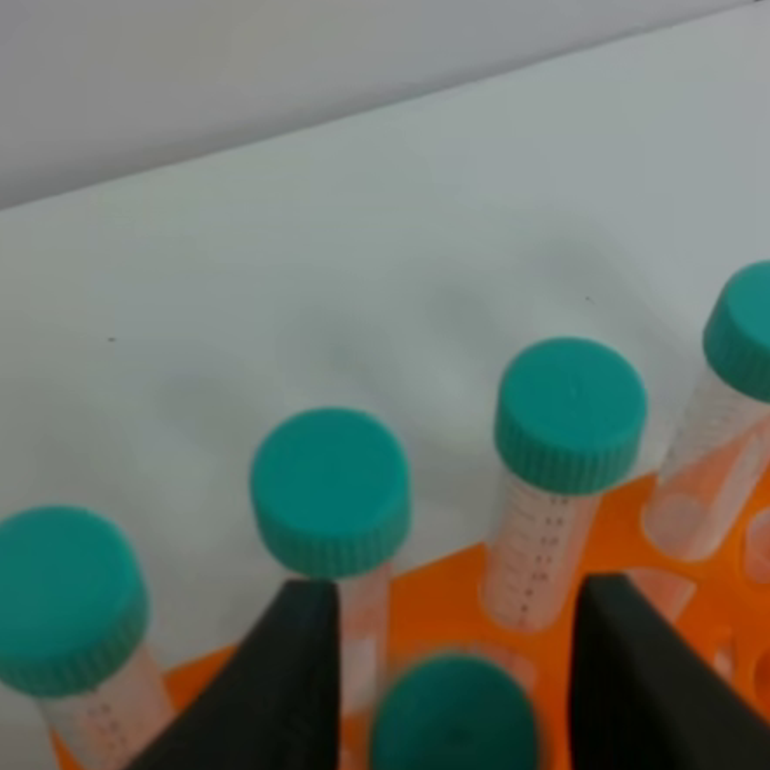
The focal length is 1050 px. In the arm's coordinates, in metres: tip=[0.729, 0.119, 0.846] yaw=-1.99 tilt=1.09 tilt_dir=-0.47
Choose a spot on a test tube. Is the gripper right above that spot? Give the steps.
Test tube: pixel (455, 732)
Going straight down, the gripper lands: below the picture
Offset right in the picture ≈ -0.002 m
Offset up in the picture ≈ -0.014 m (measured in the arm's xy plane; from this camera angle, the point appears above the landing spot)
Picture right, in the arm's axes = (cos(yaw), sin(yaw)) = (cos(-1.99), sin(-1.99)) = (-0.407, -0.913)
Picture up, in the arm's axes = (-sin(yaw), cos(yaw)) = (0.913, -0.407)
Move = offset right × picture right + offset up × picture up = -0.002 × (-0.407, -0.913) + (-0.014) × (0.913, -0.407) = (-0.012, 0.008) m
New position = tip + move = (0.729, 0.119) + (-0.012, 0.008) = (0.717, 0.127) m
Length of the move = √((-0.012)² + 0.008²) = 0.014 m
Lined up (within 0.02 m)? 0.014 < 0.02, so yes
